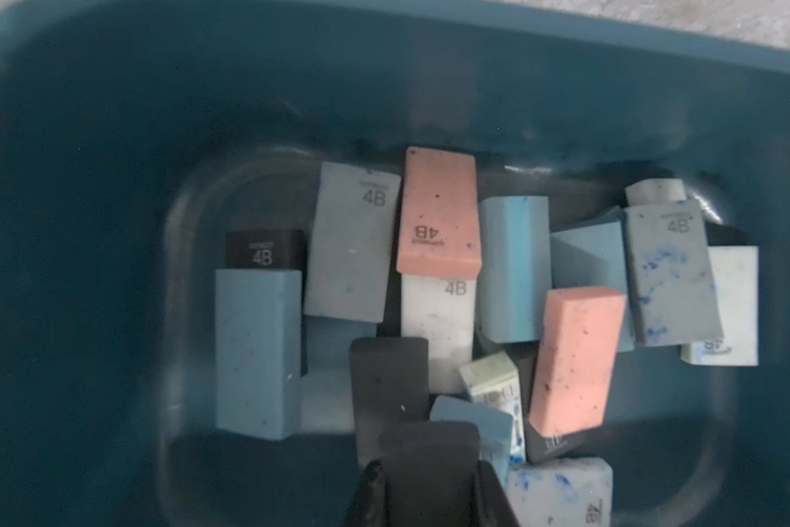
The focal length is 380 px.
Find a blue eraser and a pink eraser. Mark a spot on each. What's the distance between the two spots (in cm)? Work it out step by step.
Blue eraser: at (259, 295), depth ≈ 10.7 cm
Pink eraser: at (583, 312), depth ≈ 11.4 cm
Difference across the image ≈ 9.4 cm
Depth difference = 11.4 - 10.7 = 0.7 cm
Straight-line distance = √(difference across the image² + depth difference²) = √(9.4² + 0.7²) = 9.4 cm
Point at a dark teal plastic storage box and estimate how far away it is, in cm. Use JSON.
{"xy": [153, 100], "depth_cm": 9.1}
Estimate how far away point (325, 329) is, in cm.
12.2
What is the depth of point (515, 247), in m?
0.12
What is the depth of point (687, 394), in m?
0.16
